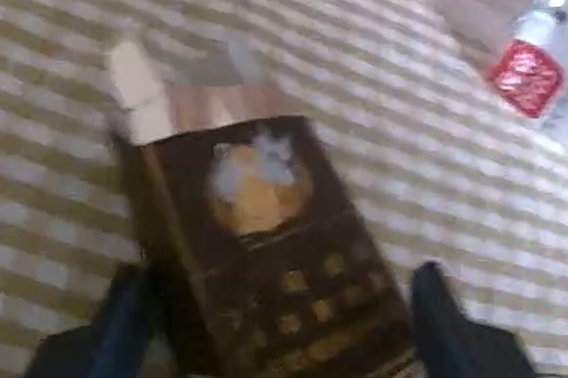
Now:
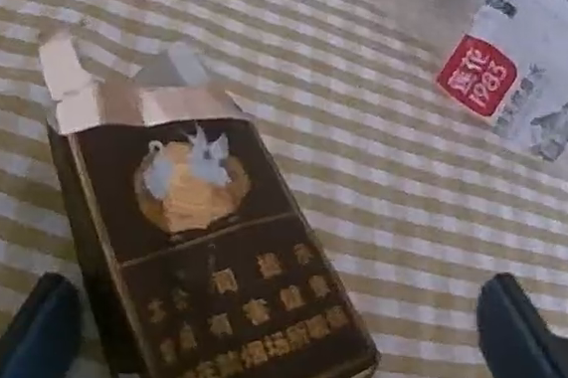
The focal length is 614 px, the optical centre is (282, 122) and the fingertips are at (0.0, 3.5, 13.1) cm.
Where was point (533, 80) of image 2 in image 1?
out of view
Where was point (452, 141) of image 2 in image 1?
[499, 141]
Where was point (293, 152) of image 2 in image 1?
[348, 144]
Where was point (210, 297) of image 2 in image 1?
[279, 297]
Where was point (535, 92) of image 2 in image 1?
out of view
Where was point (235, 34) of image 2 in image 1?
[294, 24]
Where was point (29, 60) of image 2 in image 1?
[95, 44]
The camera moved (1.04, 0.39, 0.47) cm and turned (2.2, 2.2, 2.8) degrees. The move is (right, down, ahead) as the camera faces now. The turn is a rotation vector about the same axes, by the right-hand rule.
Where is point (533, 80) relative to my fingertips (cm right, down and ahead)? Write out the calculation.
Match in image 1: out of view, so can't triangulate
Depth by eye ≈ 19.3 cm
Right of the camera ≈ 8.4 cm
Down from the camera ≈ -1.4 cm
Offset = (right, down, depth) − fingertips = (8.4, -1.4, 19.3) − (0.0, 3.5, 13.1) = (8.4, -4.9, 6.2) cm
Would closing now pinch that exact spot? no
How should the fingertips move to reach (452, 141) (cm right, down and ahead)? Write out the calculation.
Match in image 1: (499, 141)
Lens distortion: too large to triangulate
Depth by eye ≈ 20.1 cm
Right of the camera = (x − centre x) × depth ÷ focal length = (452 − 282) × 20.1 ÷ 614 = 5.6 cm
Down from the camera = (y − centre y) × depth ÷ focal length = (141 − 122) × 20.1 ÷ 614 = 0.6 cm
Offset = (right, down, depth) − fingertips = (5.6, 0.6, 20.1) − (0.0, 3.5, 13.1) = (5.6, -2.9, 7.0) cm
Would closing now pinch that exact spot? no
